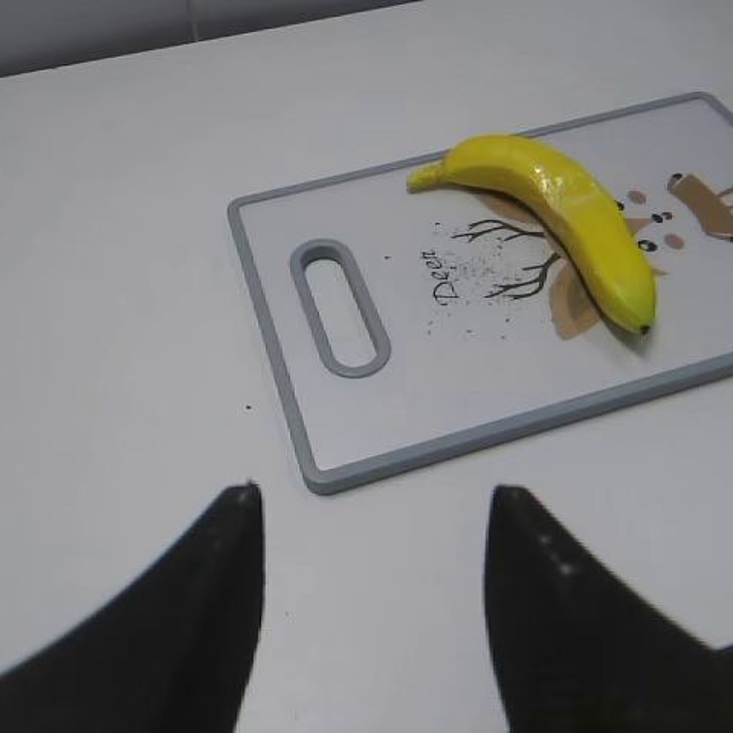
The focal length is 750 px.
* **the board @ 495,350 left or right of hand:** right
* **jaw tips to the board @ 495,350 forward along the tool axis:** 287mm
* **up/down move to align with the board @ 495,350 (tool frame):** down by 76mm
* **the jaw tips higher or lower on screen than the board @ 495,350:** lower
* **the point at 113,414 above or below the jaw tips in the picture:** above
